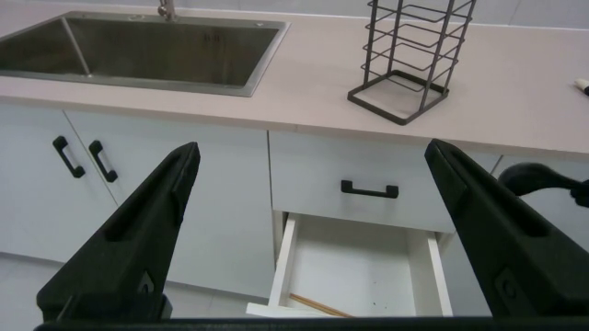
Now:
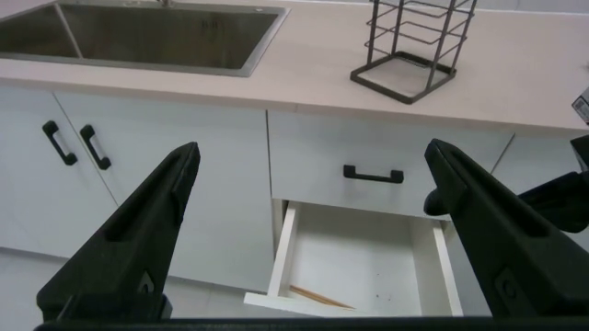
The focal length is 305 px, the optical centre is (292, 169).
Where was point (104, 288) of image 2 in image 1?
on the gripper
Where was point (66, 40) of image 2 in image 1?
[74, 56]
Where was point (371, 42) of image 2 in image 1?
[367, 64]
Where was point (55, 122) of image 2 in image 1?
[65, 138]
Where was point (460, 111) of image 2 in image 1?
[451, 132]
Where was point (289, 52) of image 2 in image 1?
[289, 71]
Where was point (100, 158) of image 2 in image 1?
[107, 171]
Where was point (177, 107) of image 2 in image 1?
[182, 125]
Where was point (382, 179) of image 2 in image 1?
[378, 194]
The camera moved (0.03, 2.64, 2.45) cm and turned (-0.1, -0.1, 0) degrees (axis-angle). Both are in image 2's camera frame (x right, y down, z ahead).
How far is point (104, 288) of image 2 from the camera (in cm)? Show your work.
Match in image 1: it moves with the camera, so can't triangulate
Depth: about 6.6 cm
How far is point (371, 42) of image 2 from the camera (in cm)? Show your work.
Match in image 1: (367, 64)
Lens distortion: small
Without the rotation = (367, 64) rotated by (0.1, 0.1, 0) degrees = (368, 63)
Parallax in y = 63 - 42 = 21 px
Pixels from centre = 63 - 169 = -106 px
Depth = (focal length * move down - pixels from centre * move ahead) / parallax = (305 * 2.64 - (-106) * 2.45) / 21 = (805.2 - (-259.7)) / 21 = 1064.9 / 21 = 50.7 cm
